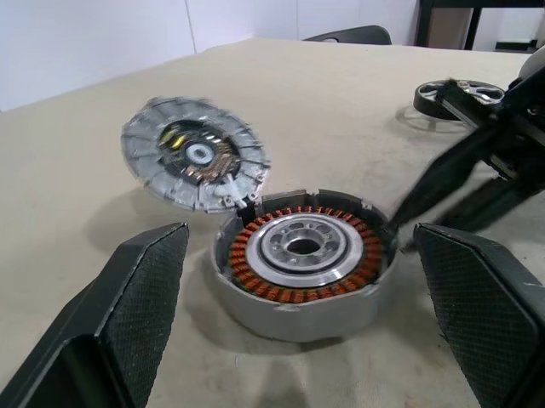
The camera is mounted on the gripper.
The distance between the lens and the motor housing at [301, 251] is 0.18 m.
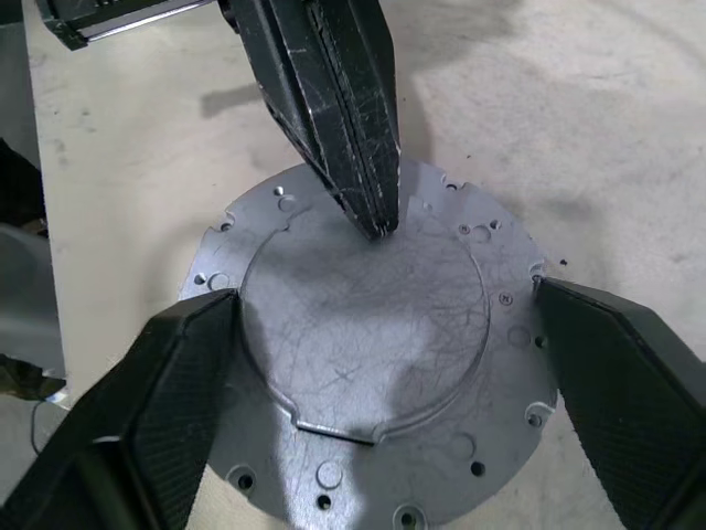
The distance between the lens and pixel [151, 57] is 0.18 m.
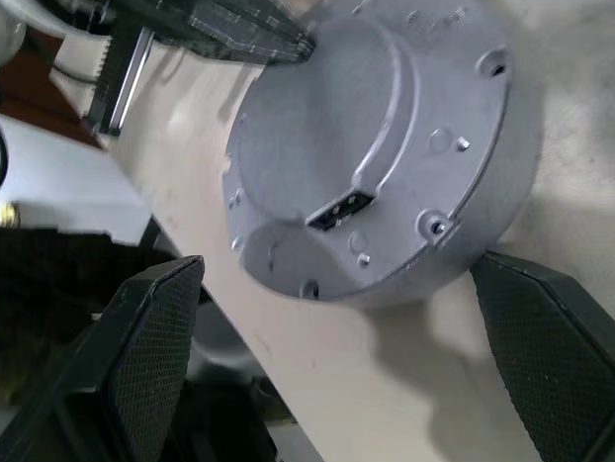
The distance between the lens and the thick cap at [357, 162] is 0.09 m.
